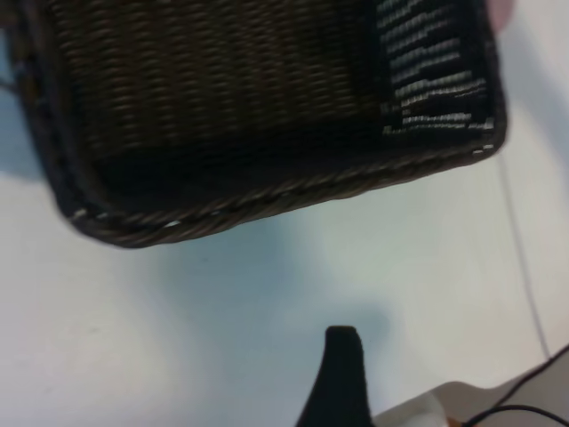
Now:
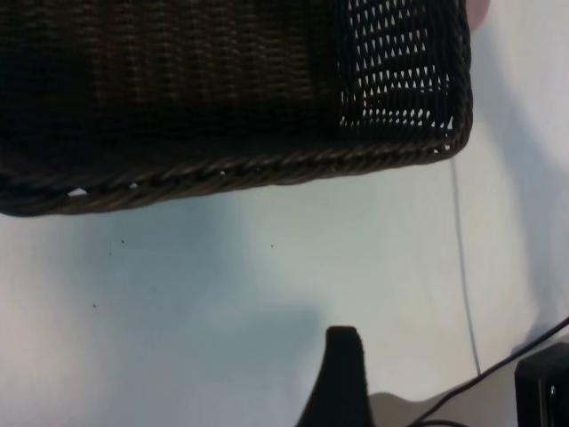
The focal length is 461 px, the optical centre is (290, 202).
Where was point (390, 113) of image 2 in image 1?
[431, 118]
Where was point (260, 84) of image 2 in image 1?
[307, 107]
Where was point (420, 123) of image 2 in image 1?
[459, 125]
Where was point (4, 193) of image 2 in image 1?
[119, 231]
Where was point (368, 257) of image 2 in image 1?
[424, 254]
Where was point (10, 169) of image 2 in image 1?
[121, 211]
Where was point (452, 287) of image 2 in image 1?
[511, 276]
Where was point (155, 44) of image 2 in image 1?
[213, 85]
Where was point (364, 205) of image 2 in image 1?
[415, 206]
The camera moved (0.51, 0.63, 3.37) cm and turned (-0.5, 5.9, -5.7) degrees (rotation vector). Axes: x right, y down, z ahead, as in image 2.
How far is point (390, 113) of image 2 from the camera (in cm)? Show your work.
Match in image 1: (431, 118)
Lens distortion: small
With the camera's turn undone = (431, 118) rotated by (0.5, -5.9, 5.7) degrees = (388, 128)
Shift in y = 128 − 113 = 15 px
Pixels from centre = 128 − 202 = -74 px
Depth = (focal length × move down − pixels from centre × move ahead) / shift = (461 × 0.63 − (-74) × 3.37) / 15 = (290.43 − (-249.38)) / 15 = 539.81 / 15 = 36.0 cm
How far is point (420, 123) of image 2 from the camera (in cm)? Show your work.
Match in image 1: (459, 125)
Lens distortion: small
With the camera's turn undone = (459, 125) rotated by (0.5, -5.9, 5.7) degrees = (414, 138)
Shift in y = 138 − 123 = 15 px
Pixels from centre = 138 − 202 = -64 px
Depth = (focal length × move down − pixels from centre × move ahead) / shift = (461 × 0.63 − (-64) × 3.37) / 15 = (290.43 − (-215.68)) / 15 = 506.11 / 15 = 33.7 cm
